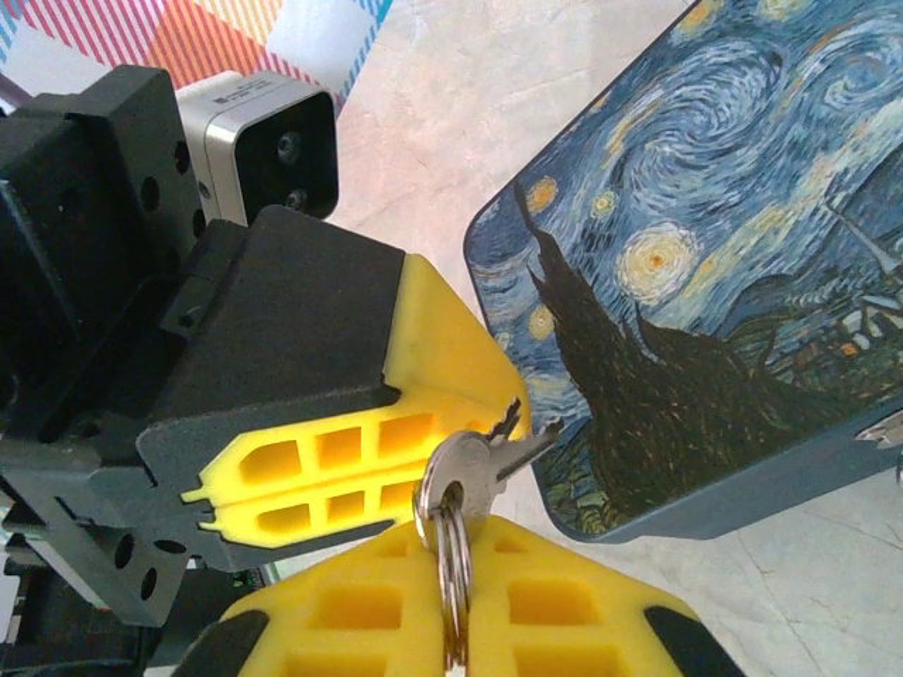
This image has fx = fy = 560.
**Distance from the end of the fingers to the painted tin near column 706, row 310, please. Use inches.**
3.5

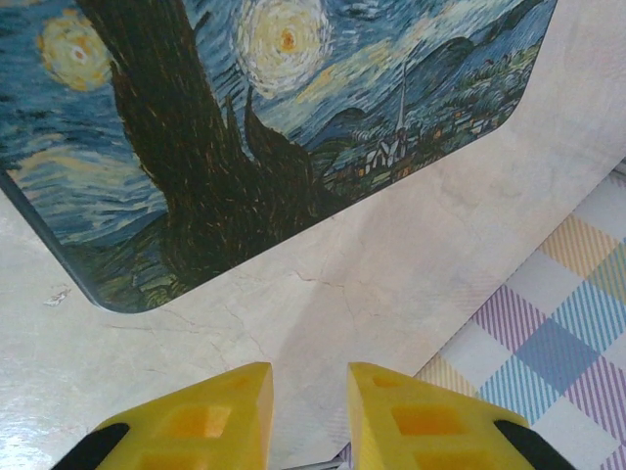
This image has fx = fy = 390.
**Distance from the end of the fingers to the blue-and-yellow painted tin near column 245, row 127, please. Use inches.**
2.5

